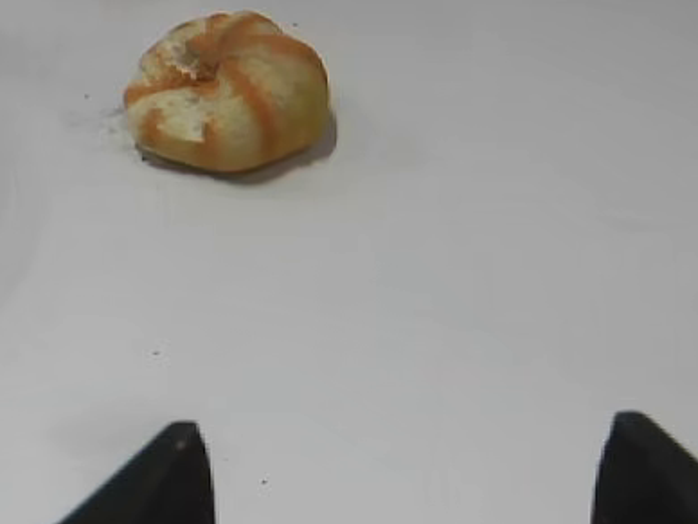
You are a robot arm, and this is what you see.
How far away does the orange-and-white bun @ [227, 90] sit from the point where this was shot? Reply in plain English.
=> In camera coordinates, the orange-and-white bun @ [227, 90] has a depth of 43.5cm.
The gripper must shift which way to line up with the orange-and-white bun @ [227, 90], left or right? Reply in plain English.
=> In this image, the orange-and-white bun @ [227, 90] sits on the gripper's left.
